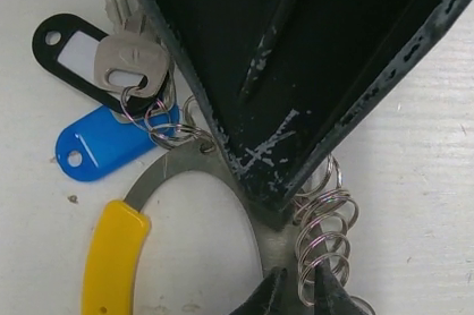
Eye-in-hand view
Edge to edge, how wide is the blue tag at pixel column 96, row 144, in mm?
Maybe 21 mm.
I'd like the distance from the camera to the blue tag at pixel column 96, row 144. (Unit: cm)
About 16.0 cm from the camera.
